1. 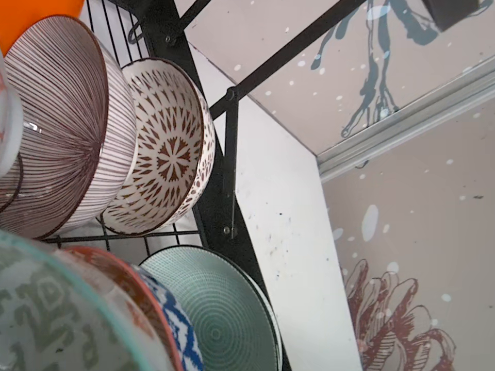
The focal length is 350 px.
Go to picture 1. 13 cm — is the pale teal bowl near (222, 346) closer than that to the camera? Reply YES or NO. NO
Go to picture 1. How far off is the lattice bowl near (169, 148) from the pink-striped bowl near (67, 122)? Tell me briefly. Looks like 7.7 cm.
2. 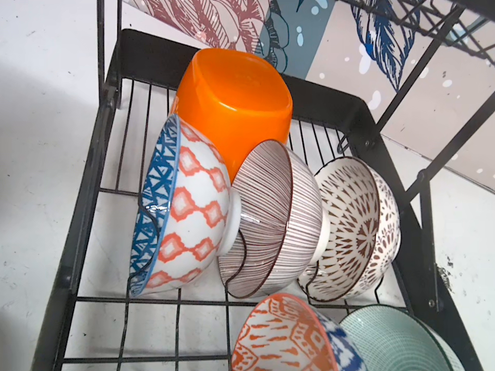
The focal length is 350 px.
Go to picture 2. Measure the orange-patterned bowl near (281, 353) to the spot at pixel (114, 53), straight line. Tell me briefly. approx 27.3 cm
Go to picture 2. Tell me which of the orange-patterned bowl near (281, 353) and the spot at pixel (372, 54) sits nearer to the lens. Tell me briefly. It looks like the orange-patterned bowl near (281, 353) is nearer.
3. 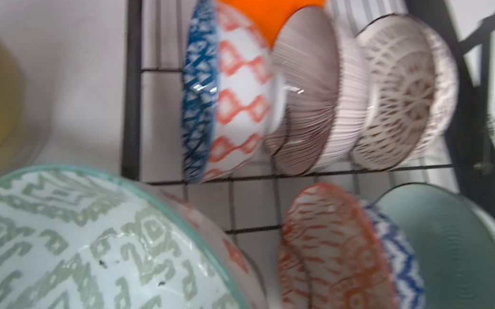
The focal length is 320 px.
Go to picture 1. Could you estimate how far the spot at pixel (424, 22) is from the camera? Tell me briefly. That's 59.0 cm.
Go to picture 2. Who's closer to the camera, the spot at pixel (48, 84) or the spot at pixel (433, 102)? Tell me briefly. Going with the spot at pixel (48, 84).
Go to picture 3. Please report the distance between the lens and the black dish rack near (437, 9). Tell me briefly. Depth: 30.0 cm.
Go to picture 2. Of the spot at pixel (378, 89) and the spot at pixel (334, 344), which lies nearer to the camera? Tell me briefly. The spot at pixel (334, 344), I think.
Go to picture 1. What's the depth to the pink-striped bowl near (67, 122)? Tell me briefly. The pink-striped bowl near (67, 122) sits about 21.6 cm away.
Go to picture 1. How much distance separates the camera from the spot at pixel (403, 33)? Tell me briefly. That's 59.9 cm.
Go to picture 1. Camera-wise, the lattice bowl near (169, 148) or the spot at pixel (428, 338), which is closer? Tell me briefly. The lattice bowl near (169, 148) is closer.
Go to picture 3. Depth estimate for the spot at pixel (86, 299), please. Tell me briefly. The camera is 13.4 cm from the spot at pixel (86, 299).
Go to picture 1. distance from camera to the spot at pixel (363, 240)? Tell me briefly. That's 68.1 cm.
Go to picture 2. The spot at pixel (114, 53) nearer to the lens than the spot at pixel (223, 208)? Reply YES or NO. NO
